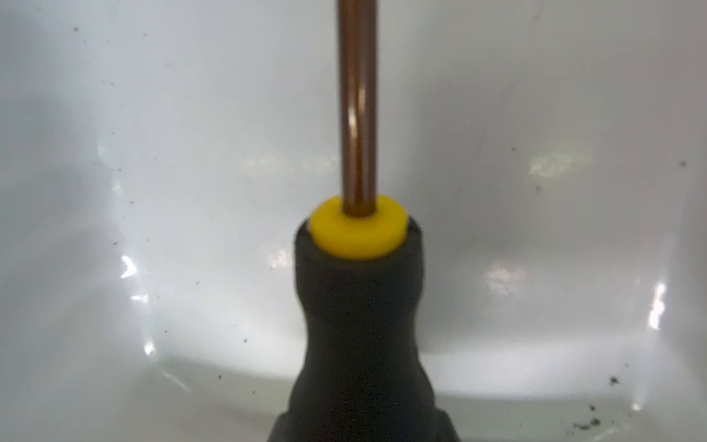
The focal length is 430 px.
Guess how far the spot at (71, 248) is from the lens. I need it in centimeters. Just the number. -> 10.4
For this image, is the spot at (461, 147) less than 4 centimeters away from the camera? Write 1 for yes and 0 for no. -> 0
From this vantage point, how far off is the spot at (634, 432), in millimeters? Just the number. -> 109
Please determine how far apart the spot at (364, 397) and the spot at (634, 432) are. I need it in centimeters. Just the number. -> 8.7
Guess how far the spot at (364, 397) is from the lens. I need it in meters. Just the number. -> 0.064
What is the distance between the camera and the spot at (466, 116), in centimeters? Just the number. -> 8.7
